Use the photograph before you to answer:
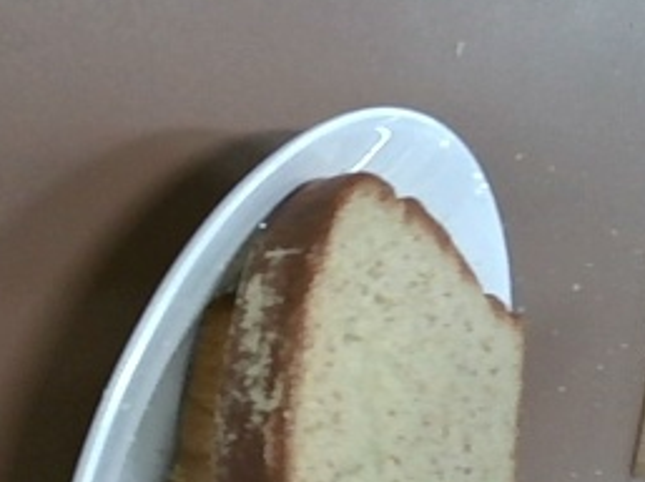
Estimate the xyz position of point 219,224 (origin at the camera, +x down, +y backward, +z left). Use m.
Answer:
(-0.003, -0.201, 0.021)

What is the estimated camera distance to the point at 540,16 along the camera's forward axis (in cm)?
42.5

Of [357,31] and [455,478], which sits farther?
[357,31]

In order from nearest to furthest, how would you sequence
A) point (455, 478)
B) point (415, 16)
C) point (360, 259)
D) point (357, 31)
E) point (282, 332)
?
1. point (282, 332)
2. point (360, 259)
3. point (455, 478)
4. point (357, 31)
5. point (415, 16)

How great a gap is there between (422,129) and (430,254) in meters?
0.034

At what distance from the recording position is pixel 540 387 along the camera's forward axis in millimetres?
511

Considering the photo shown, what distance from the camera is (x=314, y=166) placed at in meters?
0.235

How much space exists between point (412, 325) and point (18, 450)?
0.101 metres

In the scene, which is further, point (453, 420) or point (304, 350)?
point (453, 420)

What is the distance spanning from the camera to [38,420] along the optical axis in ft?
0.683

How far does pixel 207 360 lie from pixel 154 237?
0.034m

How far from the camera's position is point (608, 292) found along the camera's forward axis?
586 mm

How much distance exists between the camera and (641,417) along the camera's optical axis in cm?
71.7

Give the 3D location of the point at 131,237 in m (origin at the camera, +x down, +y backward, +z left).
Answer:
(-0.001, -0.227, 0.045)

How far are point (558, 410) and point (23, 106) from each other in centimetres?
41.3

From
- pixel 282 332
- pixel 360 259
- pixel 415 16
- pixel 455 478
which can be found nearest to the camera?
pixel 282 332

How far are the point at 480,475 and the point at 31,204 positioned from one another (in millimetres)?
149

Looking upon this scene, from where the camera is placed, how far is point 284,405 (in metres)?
0.195

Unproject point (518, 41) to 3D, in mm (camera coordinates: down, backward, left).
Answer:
(-76, -408, -74)

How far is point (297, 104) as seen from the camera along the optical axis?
28.0cm

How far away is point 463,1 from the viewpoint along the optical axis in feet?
1.183

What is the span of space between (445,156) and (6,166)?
0.133m

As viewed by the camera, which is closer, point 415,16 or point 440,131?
point 440,131
